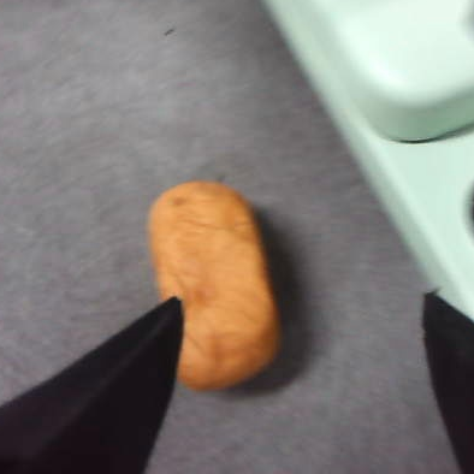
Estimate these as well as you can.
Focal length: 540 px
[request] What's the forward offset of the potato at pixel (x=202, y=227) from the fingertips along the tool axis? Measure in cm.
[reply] 10.4 centimetres
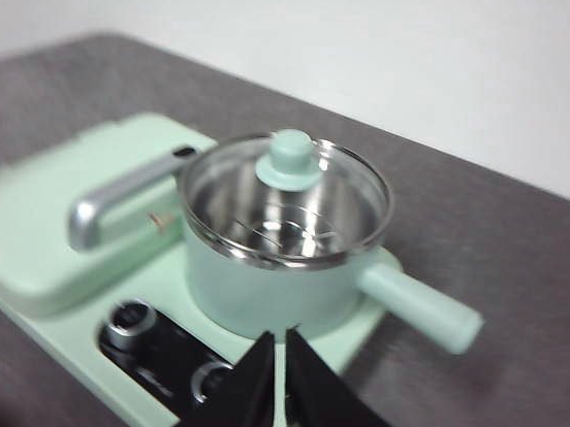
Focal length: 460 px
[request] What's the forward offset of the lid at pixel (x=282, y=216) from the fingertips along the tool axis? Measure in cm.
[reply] 28.5 centimetres
